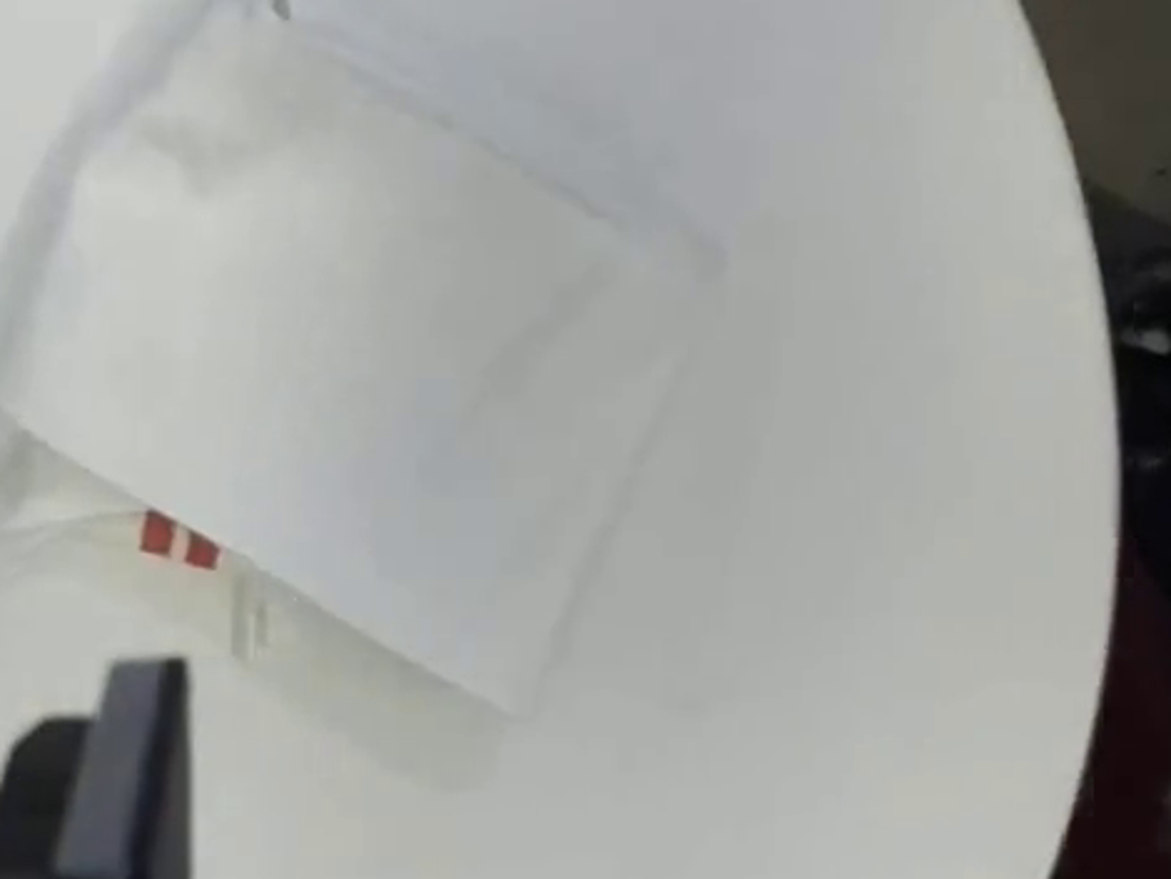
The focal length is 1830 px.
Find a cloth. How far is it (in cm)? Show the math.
Location: (337, 344)
Edges: (27, 192), (629, 498)
Size in pixels = sqrt((629 - 27)^2 + (498 - 192)^2) = 675 px
Actual size: about 19.1 cm
Distance from the camera = focal length * actual size / size in pixels = 1830 * 19.1 / 675 = 51.8 cm
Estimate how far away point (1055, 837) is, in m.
0.535
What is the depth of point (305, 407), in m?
0.517
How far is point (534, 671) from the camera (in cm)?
50.8
